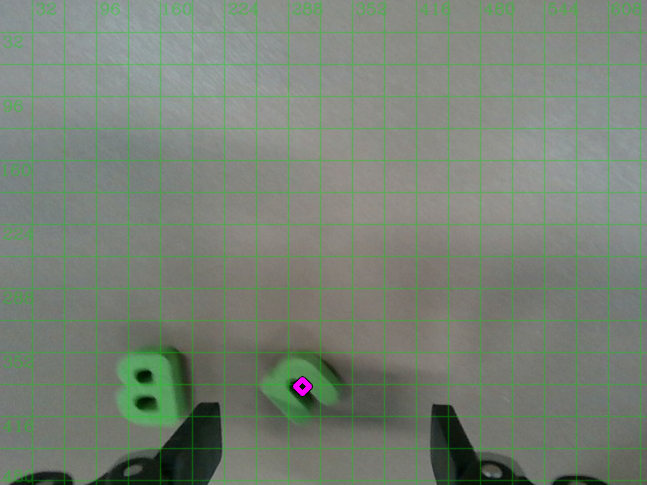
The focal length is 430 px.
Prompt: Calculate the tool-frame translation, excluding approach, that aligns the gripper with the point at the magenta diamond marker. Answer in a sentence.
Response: Pointing the fingers straight at the point at the magenta diamond marker calls for a shift of 0.9 cm left and 1.6 cm up.

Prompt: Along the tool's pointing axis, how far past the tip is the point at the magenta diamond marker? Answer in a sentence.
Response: The fingertips would draw level with the point at the magenta diamond marker after a forward move of 0.9 cm.

